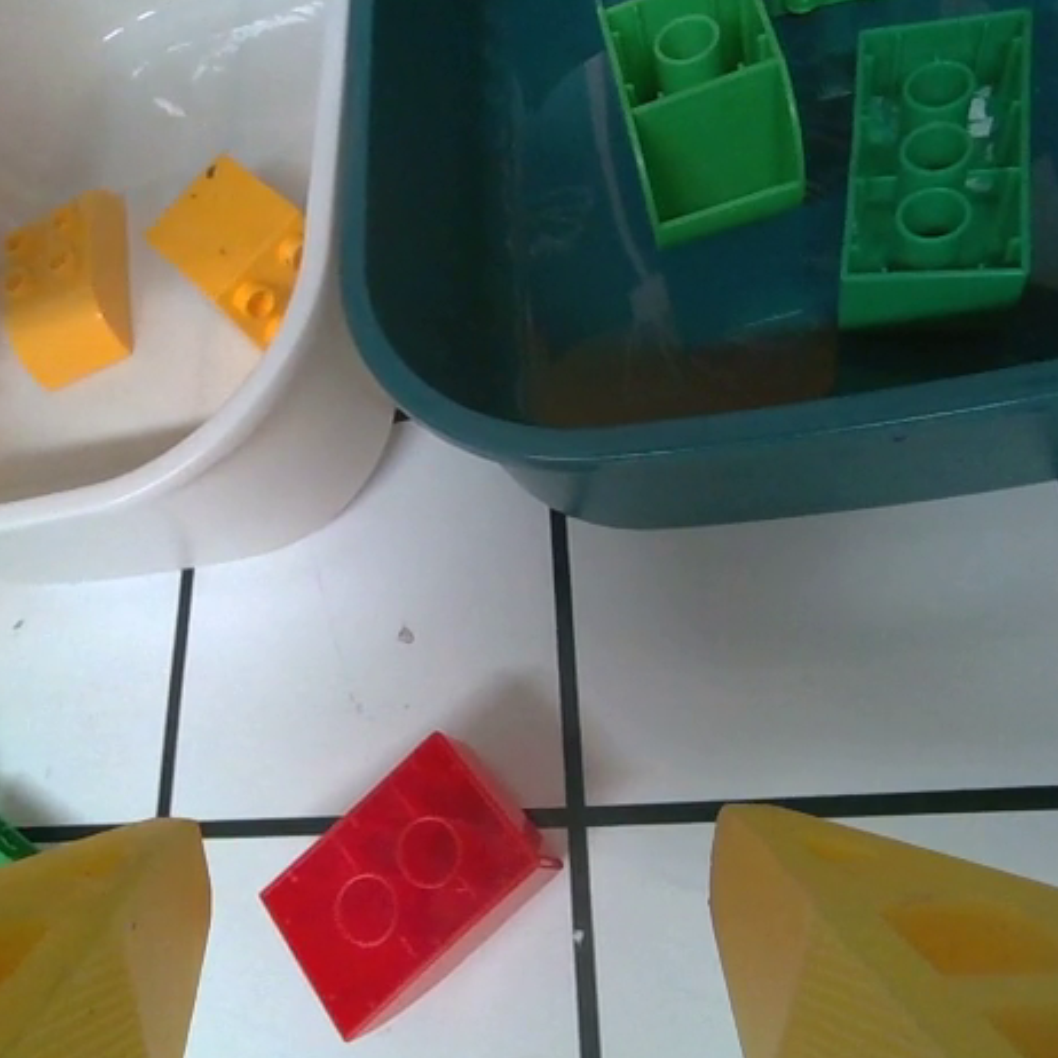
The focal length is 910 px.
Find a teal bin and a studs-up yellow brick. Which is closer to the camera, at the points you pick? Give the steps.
Teal bin: pixel (656, 388), depth ≈ 20.5 cm
Studs-up yellow brick: pixel (230, 234), depth ≈ 22.9 cm
Compare the depths: 20.5 < 22.9
Closer to the camera: teal bin
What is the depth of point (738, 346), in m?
0.202
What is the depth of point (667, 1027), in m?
0.162
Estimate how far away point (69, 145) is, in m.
0.319
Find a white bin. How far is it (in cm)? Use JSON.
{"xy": [19, 90], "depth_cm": 31.3}
